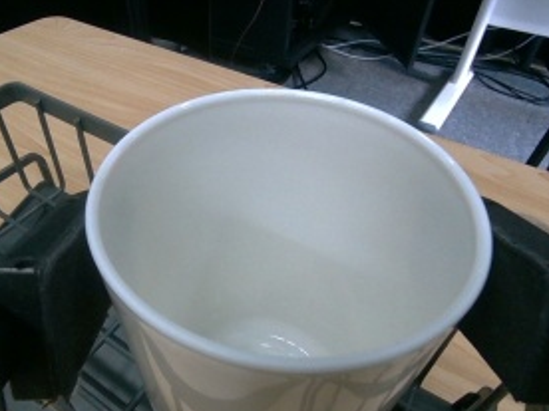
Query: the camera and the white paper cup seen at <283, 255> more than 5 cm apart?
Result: yes
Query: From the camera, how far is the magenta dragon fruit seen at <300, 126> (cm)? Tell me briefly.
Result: I can't answer that: there isn't a magenta dragon fruit in the photo.
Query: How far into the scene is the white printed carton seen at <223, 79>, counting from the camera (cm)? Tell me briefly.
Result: I can't find the white printed carton in this picture.
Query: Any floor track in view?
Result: no
